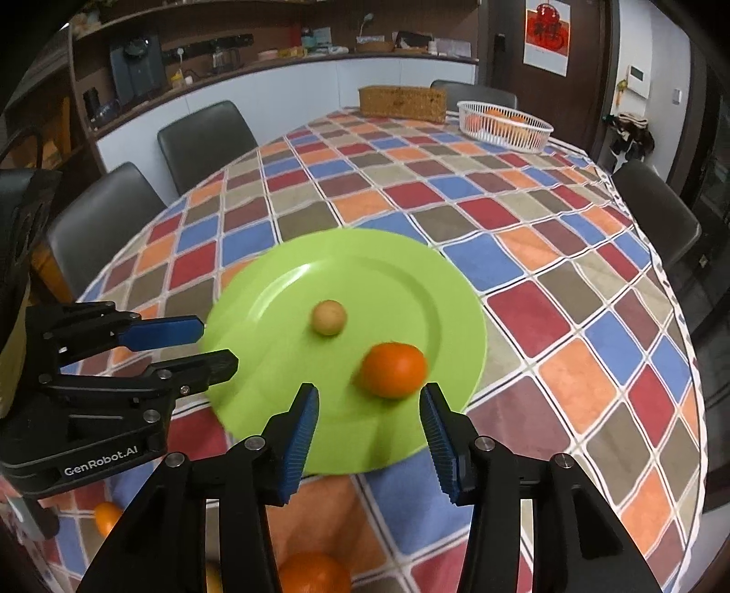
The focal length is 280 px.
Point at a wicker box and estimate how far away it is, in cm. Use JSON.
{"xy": [402, 103], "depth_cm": 63.4}
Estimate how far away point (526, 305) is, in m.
0.23
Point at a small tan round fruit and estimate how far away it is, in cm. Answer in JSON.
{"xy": [329, 317], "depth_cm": 20.6}
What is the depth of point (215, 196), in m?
0.41
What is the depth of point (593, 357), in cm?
19.3
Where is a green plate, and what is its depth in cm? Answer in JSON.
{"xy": [274, 388], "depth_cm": 18.8}
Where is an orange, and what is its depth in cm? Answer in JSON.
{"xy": [393, 370], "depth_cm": 16.0}
